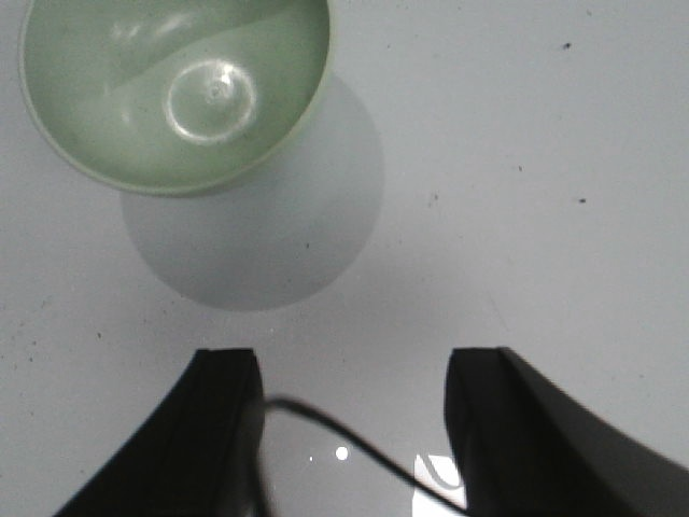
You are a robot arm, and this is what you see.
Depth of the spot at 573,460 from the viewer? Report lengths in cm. Around 7.4 cm
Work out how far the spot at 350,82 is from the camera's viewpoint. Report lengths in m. Around 0.280 m
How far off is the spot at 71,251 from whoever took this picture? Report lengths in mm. Around 270 mm
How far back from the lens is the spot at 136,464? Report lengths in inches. Around 3.1 in
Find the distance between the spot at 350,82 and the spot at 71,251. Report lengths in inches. Around 6.6 in
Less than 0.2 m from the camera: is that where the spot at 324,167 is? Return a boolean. False
